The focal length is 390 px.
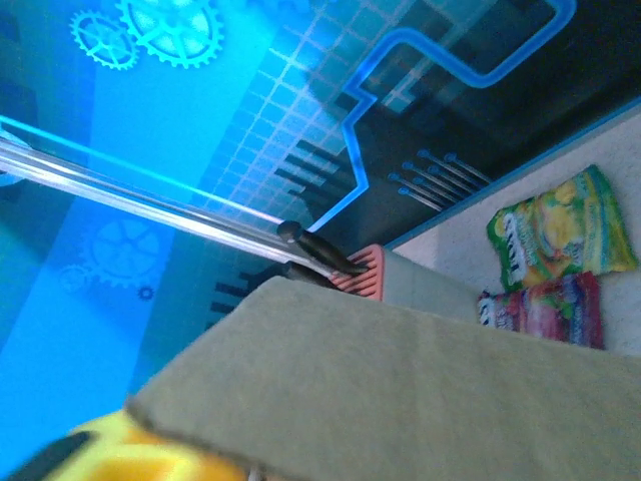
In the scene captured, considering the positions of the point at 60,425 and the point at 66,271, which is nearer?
the point at 60,425

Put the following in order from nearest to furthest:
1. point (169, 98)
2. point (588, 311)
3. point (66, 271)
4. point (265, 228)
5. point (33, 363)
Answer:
point (588, 311) → point (169, 98) → point (33, 363) → point (66, 271) → point (265, 228)

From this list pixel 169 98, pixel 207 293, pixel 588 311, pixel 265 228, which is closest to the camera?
pixel 588 311

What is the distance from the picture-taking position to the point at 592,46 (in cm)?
43.5

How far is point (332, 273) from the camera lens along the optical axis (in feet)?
1.795

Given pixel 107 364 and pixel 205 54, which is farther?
pixel 107 364

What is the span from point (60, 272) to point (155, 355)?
0.220 m

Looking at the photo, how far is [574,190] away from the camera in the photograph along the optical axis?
1.507 ft

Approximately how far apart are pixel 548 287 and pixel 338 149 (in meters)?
0.357

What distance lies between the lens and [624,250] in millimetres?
417

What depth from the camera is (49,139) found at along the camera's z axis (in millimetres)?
673

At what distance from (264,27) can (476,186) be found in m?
0.421

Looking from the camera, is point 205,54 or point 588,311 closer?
point 588,311

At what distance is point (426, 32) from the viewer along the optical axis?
1.459 feet

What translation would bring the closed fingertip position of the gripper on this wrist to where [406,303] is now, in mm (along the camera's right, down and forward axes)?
(100, 36, 380)

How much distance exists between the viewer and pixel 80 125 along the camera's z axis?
63.6 centimetres

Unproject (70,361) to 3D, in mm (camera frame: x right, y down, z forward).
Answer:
(-414, 192, 640)

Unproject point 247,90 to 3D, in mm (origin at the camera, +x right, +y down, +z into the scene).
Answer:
(-104, -215, 546)

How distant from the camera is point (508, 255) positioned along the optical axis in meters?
0.537

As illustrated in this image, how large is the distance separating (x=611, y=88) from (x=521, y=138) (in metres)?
0.116

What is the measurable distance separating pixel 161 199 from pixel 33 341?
32.8 centimetres

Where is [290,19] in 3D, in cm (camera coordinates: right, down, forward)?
(-3.6, -26.0, 45.0)

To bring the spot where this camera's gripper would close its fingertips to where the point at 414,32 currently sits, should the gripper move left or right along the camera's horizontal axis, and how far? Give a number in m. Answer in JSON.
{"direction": "right", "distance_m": 0.104}

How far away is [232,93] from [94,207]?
393mm

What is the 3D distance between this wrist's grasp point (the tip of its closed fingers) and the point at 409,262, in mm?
426

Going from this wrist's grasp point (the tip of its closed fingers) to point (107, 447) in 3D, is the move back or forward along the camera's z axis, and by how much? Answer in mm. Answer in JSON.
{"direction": "back", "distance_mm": 33}

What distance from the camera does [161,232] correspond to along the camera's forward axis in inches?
31.31
